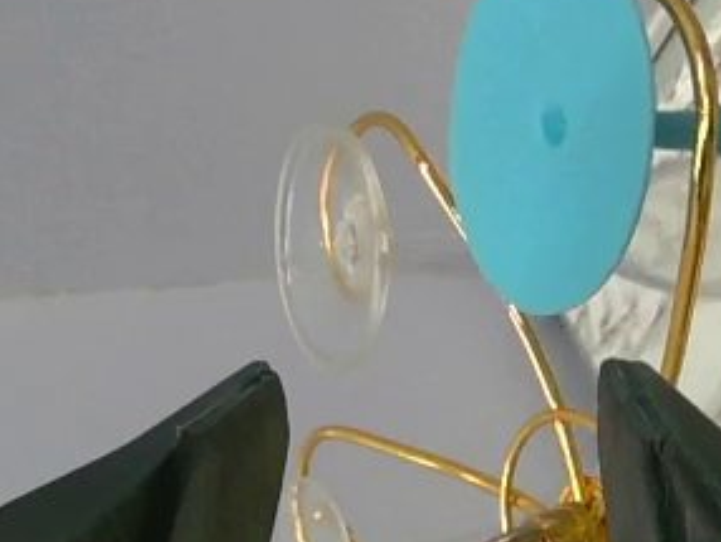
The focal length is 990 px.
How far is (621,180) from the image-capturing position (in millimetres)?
171

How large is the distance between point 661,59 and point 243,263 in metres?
0.32

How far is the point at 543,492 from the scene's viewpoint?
683 mm

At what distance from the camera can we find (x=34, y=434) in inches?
23.79

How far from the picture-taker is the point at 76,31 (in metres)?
0.53

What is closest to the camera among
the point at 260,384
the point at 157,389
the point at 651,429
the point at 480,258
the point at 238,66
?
the point at 651,429

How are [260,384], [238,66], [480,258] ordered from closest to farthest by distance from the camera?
1. [260,384]
2. [480,258]
3. [238,66]

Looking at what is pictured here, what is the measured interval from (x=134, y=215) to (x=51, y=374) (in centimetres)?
11.0

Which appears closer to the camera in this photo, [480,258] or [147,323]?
[480,258]

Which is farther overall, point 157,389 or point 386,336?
point 386,336

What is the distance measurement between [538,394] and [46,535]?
680mm

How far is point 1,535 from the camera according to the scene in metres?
0.09

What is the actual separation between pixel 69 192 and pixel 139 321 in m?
0.11

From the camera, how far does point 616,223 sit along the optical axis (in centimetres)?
17.2

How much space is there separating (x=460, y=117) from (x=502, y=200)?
0.99 inches

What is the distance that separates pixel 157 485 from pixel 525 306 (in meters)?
0.12

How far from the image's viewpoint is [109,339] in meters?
0.67

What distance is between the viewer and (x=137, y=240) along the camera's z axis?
0.66m

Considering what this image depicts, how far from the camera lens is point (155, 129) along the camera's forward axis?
1.956 feet

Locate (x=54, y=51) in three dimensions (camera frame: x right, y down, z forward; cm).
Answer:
(-15.7, -11.4, 53.3)

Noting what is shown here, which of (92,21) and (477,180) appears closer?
(477,180)

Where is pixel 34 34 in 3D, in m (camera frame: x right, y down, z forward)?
(-0.163, -0.120, 0.522)

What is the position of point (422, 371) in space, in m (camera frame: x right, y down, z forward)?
(0.046, 0.073, 0.723)
